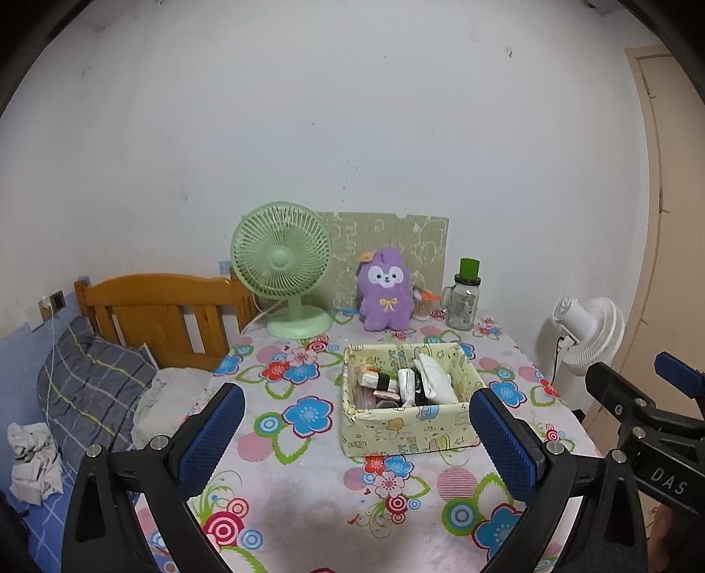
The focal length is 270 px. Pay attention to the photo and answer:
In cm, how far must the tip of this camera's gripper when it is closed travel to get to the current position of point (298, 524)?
25.2

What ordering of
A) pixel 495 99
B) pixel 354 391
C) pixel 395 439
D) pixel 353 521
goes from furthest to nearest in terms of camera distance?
pixel 495 99
pixel 354 391
pixel 395 439
pixel 353 521

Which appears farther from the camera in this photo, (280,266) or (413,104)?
(413,104)

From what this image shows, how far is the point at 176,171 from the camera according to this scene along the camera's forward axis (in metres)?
0.627

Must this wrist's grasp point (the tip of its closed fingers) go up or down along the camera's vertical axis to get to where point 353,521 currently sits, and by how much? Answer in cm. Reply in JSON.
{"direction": "down", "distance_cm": 21.5}

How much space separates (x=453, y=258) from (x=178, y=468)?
2.642ft

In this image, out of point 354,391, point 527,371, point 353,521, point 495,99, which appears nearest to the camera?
point 353,521

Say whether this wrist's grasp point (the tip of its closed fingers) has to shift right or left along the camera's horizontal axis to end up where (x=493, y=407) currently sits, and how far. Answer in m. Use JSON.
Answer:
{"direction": "right", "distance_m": 0.054}

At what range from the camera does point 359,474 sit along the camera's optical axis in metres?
0.313

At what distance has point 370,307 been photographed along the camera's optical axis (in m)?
0.677

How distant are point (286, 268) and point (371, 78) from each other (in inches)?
22.72

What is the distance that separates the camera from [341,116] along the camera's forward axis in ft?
1.957

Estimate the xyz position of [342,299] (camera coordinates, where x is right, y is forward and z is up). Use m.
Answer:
(-0.040, 0.806, 0.025)

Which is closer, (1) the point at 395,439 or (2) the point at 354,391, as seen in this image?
(1) the point at 395,439

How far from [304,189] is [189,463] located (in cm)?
72.5

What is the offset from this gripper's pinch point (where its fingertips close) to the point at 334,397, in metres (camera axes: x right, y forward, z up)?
(-0.037, 0.328, -0.123)

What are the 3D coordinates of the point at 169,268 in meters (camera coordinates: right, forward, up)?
(-0.620, 0.747, 0.131)

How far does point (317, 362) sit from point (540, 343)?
86.6 cm

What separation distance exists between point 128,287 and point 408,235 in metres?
0.996

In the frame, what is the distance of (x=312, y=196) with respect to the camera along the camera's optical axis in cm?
68.8

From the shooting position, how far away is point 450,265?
767 millimetres

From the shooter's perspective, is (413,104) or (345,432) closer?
(345,432)

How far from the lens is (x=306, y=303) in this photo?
80.9cm

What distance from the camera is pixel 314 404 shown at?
43.9 cm

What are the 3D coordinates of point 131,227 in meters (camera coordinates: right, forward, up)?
(-0.789, 0.682, 0.283)

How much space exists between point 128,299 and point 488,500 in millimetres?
1181

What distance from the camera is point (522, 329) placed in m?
0.852
